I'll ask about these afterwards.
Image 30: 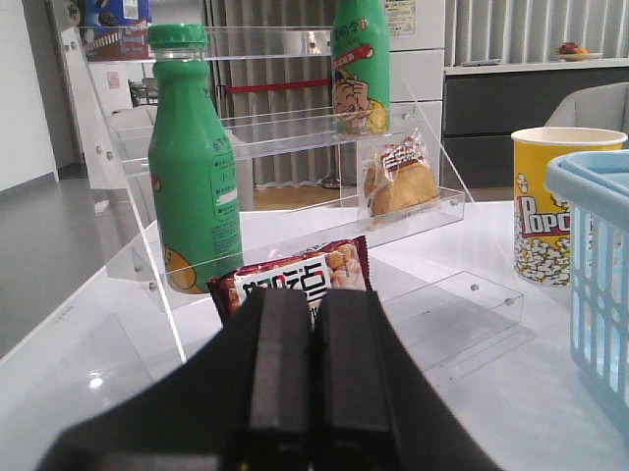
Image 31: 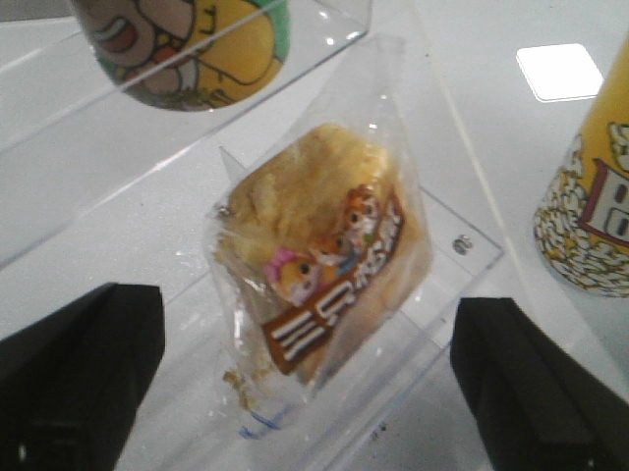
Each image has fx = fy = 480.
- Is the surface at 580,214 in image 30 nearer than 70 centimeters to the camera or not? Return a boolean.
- True
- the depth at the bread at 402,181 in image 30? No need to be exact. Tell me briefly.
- Maybe 49 centimeters.
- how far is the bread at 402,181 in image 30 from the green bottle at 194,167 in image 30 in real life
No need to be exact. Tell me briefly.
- 23 centimeters or so.
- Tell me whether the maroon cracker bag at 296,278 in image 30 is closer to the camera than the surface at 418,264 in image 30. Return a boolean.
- True
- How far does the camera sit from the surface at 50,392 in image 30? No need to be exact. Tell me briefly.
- Maybe 43 centimeters.
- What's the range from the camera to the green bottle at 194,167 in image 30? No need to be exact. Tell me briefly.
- 36 centimeters, roughly.
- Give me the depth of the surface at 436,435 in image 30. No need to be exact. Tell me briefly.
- 7 centimeters from the camera.
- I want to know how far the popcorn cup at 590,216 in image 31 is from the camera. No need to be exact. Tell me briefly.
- Somewhere near 27 centimeters.
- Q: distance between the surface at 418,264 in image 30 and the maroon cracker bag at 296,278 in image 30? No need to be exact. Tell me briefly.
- Roughly 33 centimeters.
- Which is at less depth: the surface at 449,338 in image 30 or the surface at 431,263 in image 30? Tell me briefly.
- The surface at 449,338 in image 30, it seems.
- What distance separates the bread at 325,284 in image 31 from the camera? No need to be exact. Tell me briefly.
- The bread at 325,284 in image 31 sits about 13 centimeters away.
